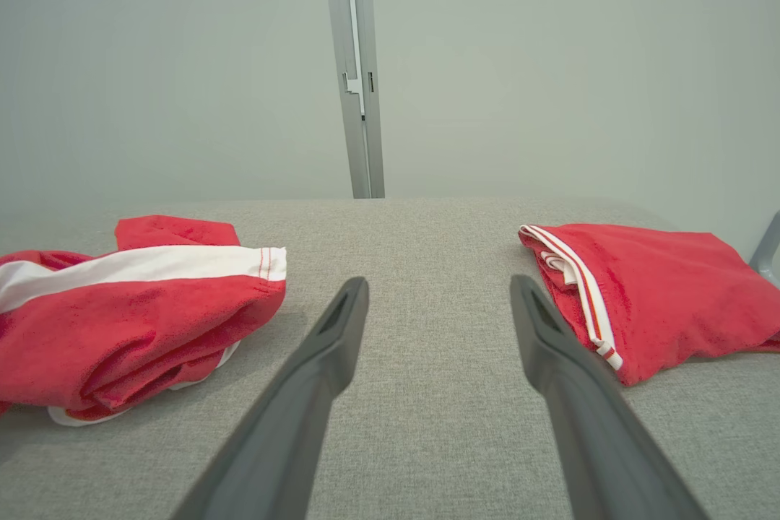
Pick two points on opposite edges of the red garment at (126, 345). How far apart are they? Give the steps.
Real span ~ 8.9 cm
Edge pixels: (99, 257), (143, 400)
Span in pixels = sqrt((143 - 99)**2 + (400 - 257)**2) = 150 px
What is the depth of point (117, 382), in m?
0.19
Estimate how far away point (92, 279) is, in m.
0.20
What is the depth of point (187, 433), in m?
0.20
